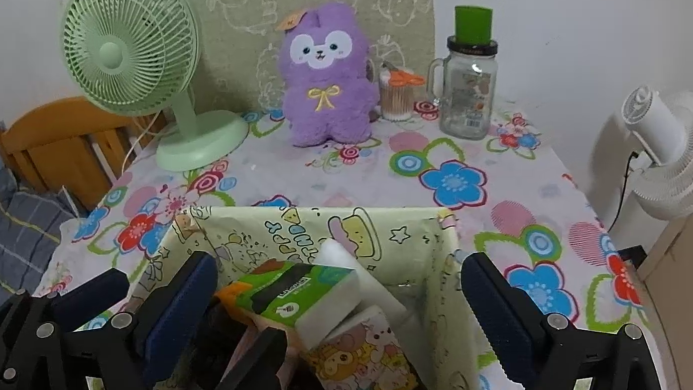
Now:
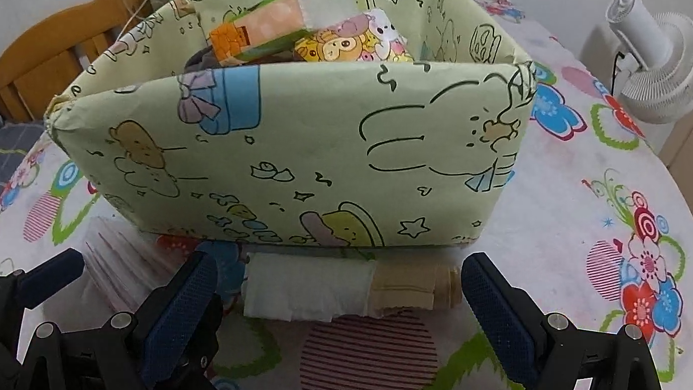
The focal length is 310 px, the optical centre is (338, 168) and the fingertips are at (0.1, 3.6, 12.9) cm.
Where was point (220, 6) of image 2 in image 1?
[224, 228]
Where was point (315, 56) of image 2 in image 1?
[316, 366]
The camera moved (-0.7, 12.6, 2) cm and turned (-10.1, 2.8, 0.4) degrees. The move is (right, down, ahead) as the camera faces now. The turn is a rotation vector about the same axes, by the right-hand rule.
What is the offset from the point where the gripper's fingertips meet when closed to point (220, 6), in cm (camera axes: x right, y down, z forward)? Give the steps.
Same point in image 1: (224, 228)
Lens distortion: too large to triangulate
Estimated depth ≈ 19.3 cm
Right of the camera ≈ -8.7 cm
Down from the camera ≈ -11.8 cm
Offset = (right, down, depth) - fingertips = (-8.7, -11.8, 19.3) - (0.1, 3.6, 12.9) = (-8.8, -15.4, 6.4) cm
Between the fingers? no
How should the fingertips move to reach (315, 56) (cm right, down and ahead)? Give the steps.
Same point in image 1: (316, 366)
Lens distortion: too large to triangulate
Estimated depth ≈ 12.9 cm
Right of the camera ≈ -1.0 cm
Down from the camera ≈ -4.9 cm
Offset = (right, down, depth) - fingertips = (-1.0, -4.9, 12.9) - (0.1, 3.6, 12.9) = (-1.1, -8.5, 0.0) cm
Between the fingers? no
